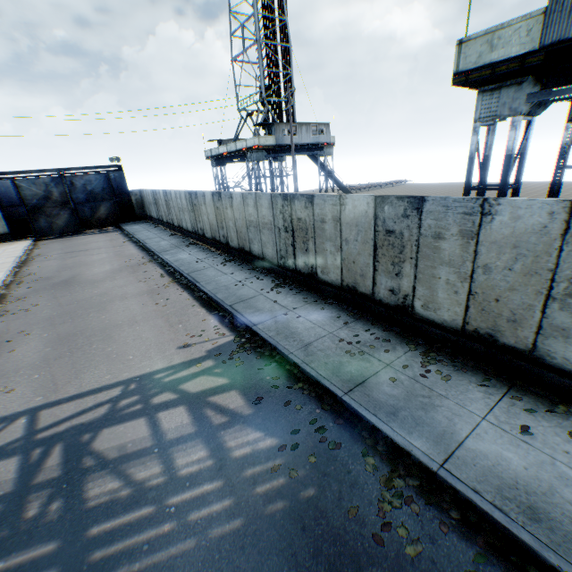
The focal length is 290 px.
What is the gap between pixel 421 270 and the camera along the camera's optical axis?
22.2 feet

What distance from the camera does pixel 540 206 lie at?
4.68m

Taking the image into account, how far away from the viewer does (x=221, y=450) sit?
504 centimetres

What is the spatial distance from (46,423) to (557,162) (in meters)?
22.6

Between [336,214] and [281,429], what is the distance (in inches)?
234

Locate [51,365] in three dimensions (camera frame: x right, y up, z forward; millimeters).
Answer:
(-6473, -2207, 7891)

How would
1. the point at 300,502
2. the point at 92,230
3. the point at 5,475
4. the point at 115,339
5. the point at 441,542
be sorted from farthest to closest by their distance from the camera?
the point at 92,230, the point at 115,339, the point at 5,475, the point at 300,502, the point at 441,542

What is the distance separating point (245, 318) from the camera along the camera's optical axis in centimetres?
903

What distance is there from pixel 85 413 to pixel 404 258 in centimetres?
803

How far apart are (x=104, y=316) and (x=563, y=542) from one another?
12393 mm

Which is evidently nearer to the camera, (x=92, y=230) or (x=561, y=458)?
(x=561, y=458)

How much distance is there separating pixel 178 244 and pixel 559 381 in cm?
1978

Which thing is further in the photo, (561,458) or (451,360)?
(451,360)

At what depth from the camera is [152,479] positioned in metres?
4.66

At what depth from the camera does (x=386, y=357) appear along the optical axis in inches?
262

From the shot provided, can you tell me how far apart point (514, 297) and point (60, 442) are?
9051 mm

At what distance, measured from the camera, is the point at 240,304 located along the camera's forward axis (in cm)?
1004

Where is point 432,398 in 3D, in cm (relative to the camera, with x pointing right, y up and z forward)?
(279, -214, 545)

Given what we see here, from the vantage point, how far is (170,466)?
4.84 m

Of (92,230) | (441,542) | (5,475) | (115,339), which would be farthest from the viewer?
(92,230)

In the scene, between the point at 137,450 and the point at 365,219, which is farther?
the point at 365,219

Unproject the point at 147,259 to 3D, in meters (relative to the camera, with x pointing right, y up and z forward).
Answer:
(-8.54, 1.62, 17.58)

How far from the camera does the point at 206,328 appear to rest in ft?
29.8
